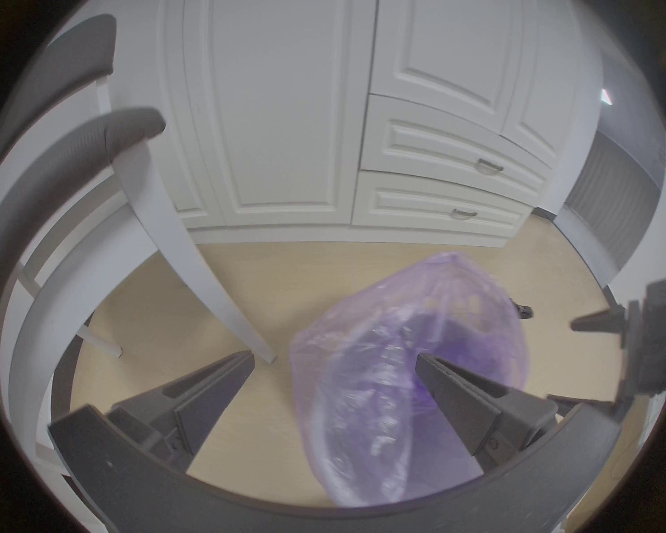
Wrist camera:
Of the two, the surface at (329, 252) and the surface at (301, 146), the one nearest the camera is the surface at (301, 146).
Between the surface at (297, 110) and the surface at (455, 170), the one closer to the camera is the surface at (297, 110).
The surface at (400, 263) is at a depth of 58 centimeters.
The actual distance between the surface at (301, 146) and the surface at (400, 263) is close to 45 centimeters.
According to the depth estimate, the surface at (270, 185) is 44 centimeters from the camera.
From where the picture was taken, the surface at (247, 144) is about 35 centimeters away.
